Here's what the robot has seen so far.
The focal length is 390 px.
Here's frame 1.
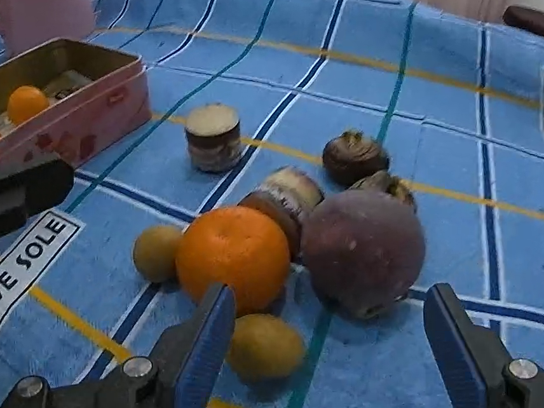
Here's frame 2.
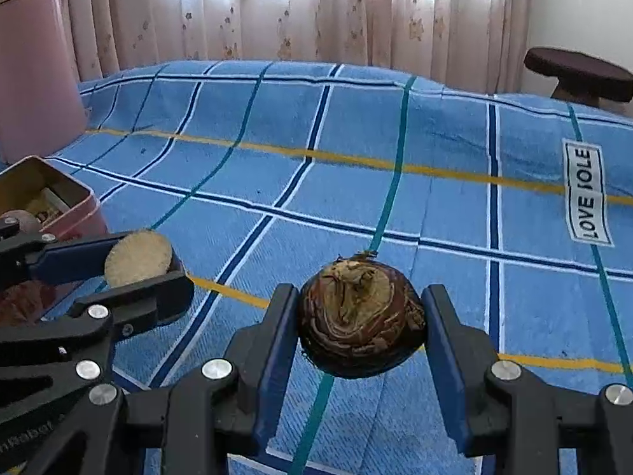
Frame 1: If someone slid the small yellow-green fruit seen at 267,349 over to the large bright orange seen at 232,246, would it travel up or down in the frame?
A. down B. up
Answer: B
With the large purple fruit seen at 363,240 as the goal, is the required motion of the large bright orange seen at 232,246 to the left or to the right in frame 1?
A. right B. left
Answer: A
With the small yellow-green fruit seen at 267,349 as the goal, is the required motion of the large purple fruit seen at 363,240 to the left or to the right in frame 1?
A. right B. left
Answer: B
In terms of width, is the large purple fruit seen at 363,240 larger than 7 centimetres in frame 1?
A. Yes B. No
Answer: B
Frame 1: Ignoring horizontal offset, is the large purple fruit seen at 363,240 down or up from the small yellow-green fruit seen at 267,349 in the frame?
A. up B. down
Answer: A
